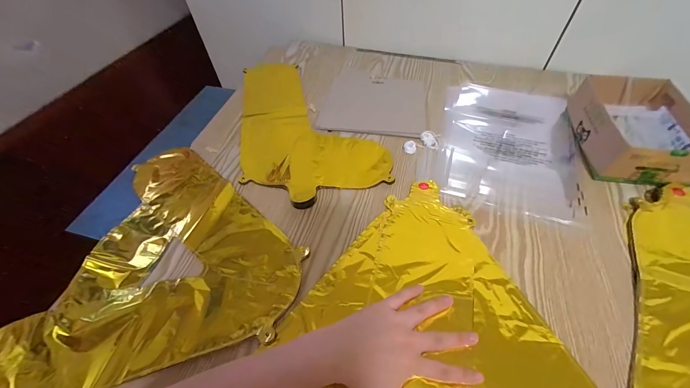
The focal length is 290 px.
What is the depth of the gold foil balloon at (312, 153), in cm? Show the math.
Opposite edges: (239, 158), (393, 158)
Physical size ≈ 29.0 cm
Size in the image = 393 − 239 = 154 px
Depth = focal length × physical size / size in the image = 290 × 29.0 / 154 = 54.6 cm
